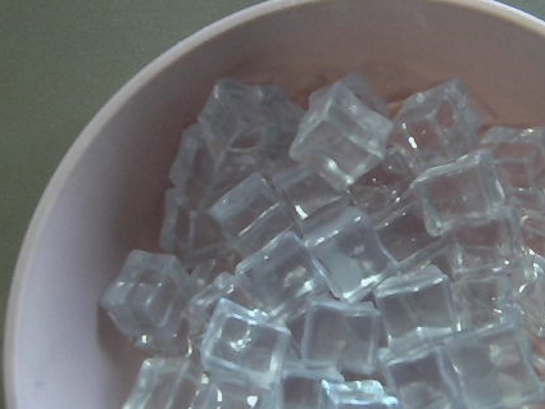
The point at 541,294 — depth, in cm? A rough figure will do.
20 centimetres

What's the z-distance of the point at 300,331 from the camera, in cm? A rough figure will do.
19 centimetres

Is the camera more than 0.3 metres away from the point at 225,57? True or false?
false

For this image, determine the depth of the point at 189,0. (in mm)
258 millimetres

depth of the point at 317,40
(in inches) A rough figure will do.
7 inches

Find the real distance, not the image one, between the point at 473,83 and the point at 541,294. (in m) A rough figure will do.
0.07 metres

